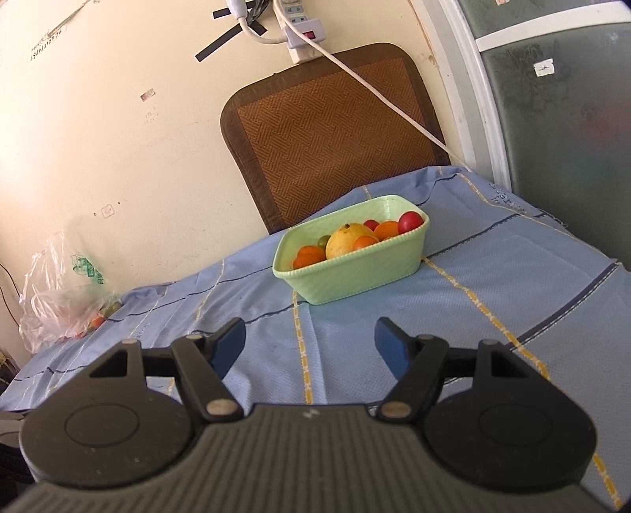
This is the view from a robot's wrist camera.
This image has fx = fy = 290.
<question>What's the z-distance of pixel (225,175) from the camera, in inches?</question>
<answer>About 20.6 inches from the camera.</answer>
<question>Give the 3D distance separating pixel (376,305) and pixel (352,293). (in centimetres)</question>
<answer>About 3.6 centimetres, straight-line.</answer>
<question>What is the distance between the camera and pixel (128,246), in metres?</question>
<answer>0.561 metres.</answer>
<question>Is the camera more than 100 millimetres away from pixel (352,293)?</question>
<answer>Yep</answer>
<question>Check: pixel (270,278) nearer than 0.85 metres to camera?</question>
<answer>Yep</answer>
